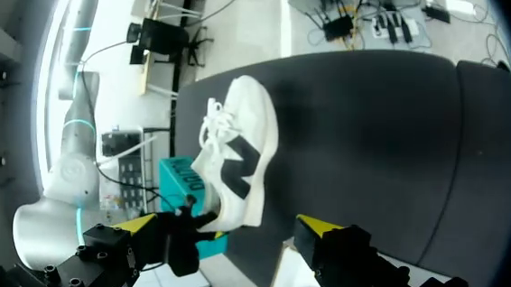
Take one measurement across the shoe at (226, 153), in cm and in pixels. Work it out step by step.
Physical size ≈ 11.7 cm
Opposite edges: (201, 148), (268, 163)
Apparent size = √((268 − 201)² + (163 − 148)²) = 69 px
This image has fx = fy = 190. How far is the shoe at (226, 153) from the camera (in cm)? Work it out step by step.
Distance from the camera = focal length × physical size ÷ apparent size = 190 × 11.7 ÷ 69 = 32.2 cm
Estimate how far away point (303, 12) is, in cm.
88.7
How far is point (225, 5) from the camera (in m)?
1.944
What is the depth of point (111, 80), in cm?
256.6
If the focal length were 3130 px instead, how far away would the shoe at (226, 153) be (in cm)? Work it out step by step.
Distance from the camera = focal length × physical size ÷ apparent size = 3130 × 11.7 ÷ 69 = 530.7 cm
